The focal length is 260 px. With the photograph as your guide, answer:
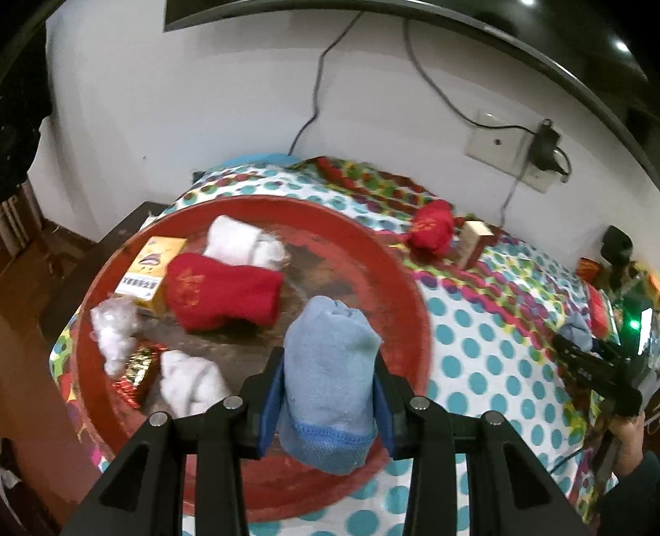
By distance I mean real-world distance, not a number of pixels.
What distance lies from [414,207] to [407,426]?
0.398 metres

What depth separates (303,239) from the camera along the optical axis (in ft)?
1.011

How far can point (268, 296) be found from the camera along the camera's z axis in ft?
0.619

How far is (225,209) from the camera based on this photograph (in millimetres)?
295

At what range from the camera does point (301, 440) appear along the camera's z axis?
0.074 meters

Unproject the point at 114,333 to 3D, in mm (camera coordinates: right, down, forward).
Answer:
(-175, 49, 147)

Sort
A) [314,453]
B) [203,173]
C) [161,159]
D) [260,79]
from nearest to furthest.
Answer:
[314,453] < [260,79] < [203,173] < [161,159]

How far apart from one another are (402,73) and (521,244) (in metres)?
0.364

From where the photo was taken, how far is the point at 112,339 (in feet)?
0.471

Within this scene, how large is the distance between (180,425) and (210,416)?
1.3cm

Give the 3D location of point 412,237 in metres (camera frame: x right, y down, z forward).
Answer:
(0.101, -0.039, 0.301)

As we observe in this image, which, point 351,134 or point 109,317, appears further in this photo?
point 351,134

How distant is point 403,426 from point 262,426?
0.132 feet

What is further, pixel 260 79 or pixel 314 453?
pixel 260 79

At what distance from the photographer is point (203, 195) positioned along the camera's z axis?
1.097 ft

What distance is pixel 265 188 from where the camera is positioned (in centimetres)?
34.7

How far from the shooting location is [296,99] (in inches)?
14.21

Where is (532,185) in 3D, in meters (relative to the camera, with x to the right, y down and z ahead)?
(0.347, -0.149, 0.321)

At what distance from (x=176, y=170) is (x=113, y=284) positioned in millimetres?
444

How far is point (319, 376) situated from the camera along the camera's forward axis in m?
0.085

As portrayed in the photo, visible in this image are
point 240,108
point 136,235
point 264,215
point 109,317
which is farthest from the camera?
point 240,108

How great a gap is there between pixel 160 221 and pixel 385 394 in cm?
29.6

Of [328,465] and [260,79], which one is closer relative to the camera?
[328,465]
